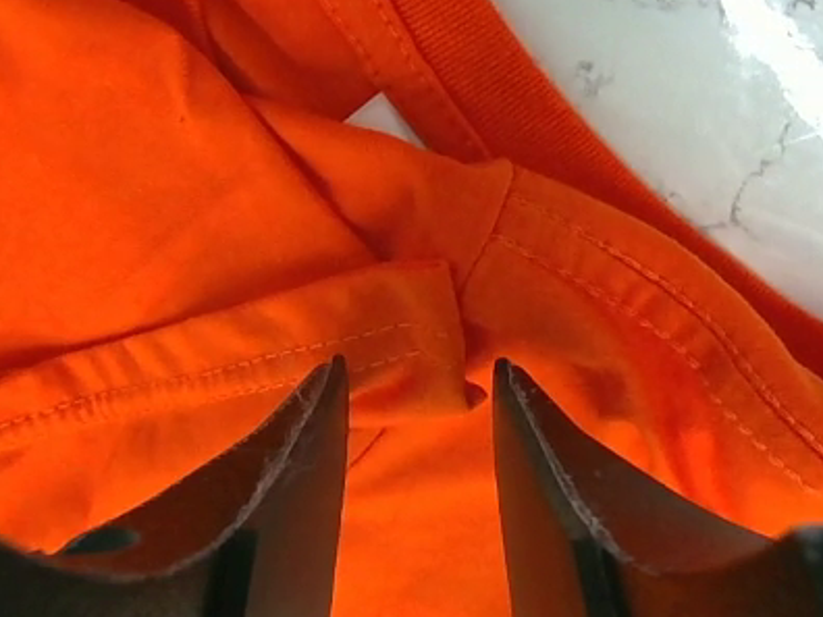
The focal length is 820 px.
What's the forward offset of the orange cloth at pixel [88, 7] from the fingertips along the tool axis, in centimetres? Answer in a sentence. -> Ignoring sideways offset, the orange cloth at pixel [88, 7] is ahead of the fingertips along the tool axis by 4.8 cm.
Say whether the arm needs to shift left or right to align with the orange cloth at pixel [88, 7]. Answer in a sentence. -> To line up with the orange cloth at pixel [88, 7], the gripper must shift left.
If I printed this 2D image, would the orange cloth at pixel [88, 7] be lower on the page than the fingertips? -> No.
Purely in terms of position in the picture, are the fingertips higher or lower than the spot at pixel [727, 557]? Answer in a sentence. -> In the picture, the fingertips appear higher than the spot at pixel [727, 557].
